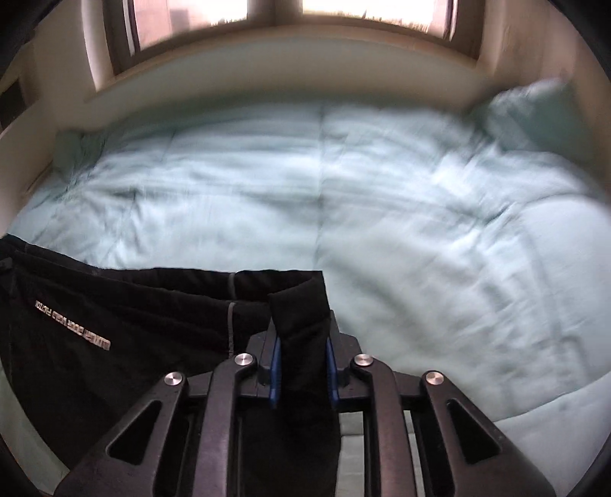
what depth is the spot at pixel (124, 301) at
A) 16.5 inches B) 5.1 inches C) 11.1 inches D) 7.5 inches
D
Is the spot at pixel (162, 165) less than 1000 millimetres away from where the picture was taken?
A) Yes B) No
A
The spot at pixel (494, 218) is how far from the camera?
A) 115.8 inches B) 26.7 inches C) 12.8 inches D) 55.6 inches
C
